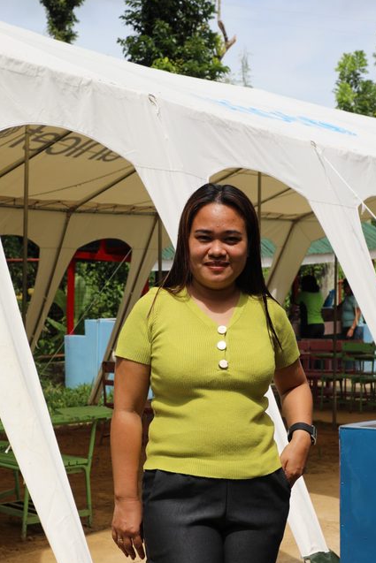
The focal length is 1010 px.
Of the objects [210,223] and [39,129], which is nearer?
[210,223]

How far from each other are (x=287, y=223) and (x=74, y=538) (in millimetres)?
9683

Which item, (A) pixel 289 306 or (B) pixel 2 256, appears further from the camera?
(A) pixel 289 306

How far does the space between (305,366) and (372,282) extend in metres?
7.27

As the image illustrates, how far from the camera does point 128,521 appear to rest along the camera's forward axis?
2579 millimetres

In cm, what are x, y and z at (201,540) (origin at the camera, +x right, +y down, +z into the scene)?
(3, 63, 245)

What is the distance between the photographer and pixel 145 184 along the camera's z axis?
540 centimetres

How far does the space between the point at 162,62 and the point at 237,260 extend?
2037cm

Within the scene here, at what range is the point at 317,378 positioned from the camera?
12.7 meters

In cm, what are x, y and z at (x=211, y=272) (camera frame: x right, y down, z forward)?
(6, -2, 263)

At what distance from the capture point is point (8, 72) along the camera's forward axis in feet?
15.5

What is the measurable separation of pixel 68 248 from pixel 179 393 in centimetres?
915

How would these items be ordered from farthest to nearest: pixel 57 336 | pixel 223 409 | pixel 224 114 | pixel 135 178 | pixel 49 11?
pixel 49 11 → pixel 57 336 → pixel 135 178 → pixel 224 114 → pixel 223 409

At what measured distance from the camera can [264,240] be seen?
15234mm

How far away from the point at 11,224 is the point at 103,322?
13.8ft

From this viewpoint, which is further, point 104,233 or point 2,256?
point 104,233

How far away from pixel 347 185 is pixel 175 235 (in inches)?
74.6

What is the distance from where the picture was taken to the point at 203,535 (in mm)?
2461

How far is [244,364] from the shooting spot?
2.56m

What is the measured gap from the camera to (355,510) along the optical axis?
153 inches

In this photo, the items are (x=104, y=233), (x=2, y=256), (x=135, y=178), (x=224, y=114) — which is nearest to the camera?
(x=2, y=256)

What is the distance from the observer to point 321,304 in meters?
14.0

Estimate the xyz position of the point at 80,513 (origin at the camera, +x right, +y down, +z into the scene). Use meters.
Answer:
(-0.69, 1.49, 6.43)
